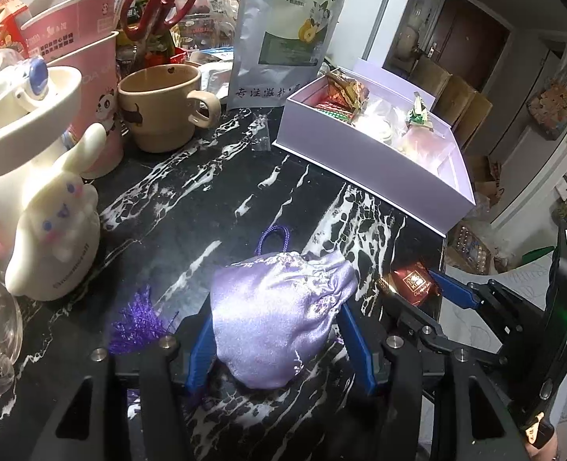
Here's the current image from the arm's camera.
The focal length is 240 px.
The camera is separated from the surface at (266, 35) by 215 millimetres.
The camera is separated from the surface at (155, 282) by 148 millimetres.
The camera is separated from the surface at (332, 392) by 130 millimetres.
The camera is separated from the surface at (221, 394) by 117 millimetres.
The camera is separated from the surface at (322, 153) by 236 millimetres.
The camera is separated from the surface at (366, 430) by 115 millimetres.
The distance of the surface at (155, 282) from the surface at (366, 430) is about 179 millimetres.
